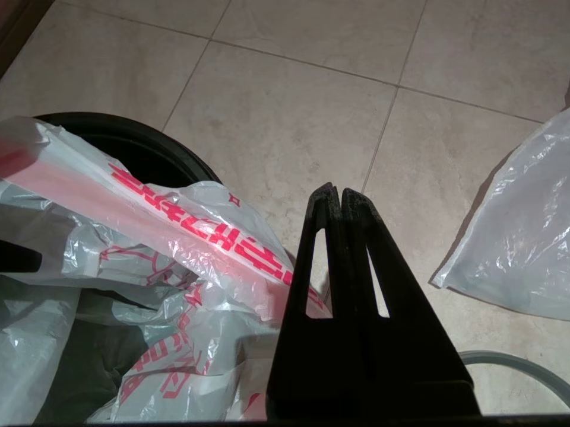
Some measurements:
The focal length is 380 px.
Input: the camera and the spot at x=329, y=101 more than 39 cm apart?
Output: yes
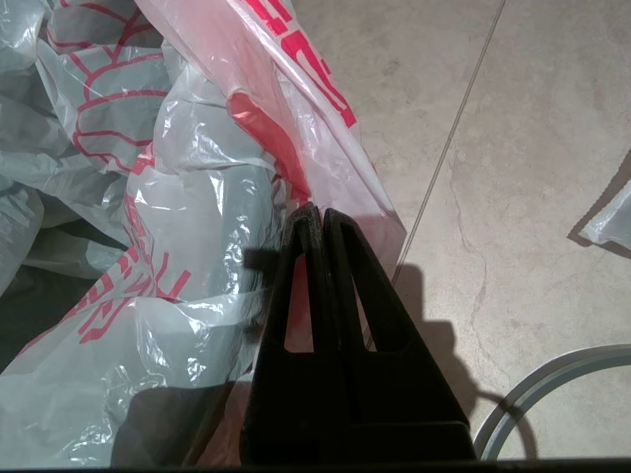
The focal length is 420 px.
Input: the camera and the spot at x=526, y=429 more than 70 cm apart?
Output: no
